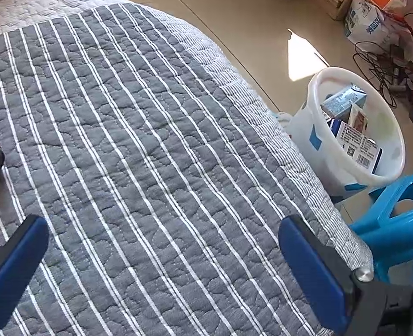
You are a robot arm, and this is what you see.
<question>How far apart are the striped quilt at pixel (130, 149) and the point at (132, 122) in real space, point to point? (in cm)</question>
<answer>3.2</answer>
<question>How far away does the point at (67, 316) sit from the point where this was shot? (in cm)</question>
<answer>17.3</answer>
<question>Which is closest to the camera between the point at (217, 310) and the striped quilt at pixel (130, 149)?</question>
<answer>point at (217, 310)</answer>
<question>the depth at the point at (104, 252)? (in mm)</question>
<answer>208</answer>
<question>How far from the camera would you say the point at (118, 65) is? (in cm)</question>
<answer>29.1</answer>
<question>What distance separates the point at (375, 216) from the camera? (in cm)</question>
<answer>50.5</answer>
